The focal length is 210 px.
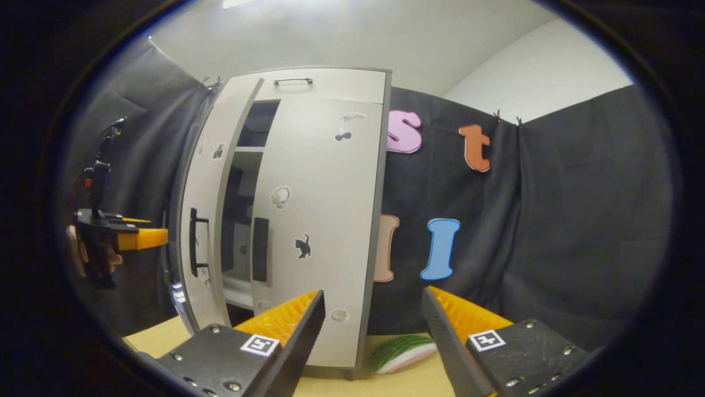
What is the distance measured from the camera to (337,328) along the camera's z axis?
37.9 centimetres

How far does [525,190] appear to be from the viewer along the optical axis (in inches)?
30.75

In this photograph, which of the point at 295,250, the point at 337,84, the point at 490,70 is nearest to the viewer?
the point at 295,250

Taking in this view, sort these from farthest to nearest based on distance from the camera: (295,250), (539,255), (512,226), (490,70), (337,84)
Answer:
(490,70), (512,226), (539,255), (337,84), (295,250)

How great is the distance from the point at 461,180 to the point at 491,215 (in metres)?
0.26

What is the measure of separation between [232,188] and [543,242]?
1341 millimetres

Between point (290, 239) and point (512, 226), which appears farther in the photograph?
point (512, 226)

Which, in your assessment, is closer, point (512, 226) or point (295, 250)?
point (295, 250)

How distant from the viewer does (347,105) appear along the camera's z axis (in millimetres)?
446

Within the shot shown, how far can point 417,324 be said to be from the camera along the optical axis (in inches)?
30.41

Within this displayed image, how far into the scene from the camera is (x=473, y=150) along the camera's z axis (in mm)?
847

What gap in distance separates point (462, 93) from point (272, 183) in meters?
2.20

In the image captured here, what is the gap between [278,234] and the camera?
0.40 m

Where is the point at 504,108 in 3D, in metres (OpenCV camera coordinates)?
(1.087, -0.773, 1.052)

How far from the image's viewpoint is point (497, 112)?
0.91 m

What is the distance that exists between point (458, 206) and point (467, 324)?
2.796 ft

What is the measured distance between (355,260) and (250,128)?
65.9 cm

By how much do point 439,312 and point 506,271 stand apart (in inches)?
41.69

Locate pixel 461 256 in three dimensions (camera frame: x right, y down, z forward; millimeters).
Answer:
(497, 301, 807)

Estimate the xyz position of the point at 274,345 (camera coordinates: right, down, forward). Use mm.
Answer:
(-37, 73, 63)

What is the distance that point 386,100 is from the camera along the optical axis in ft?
1.55

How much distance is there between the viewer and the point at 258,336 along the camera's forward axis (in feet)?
0.22

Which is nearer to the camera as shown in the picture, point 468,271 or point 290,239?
point 290,239
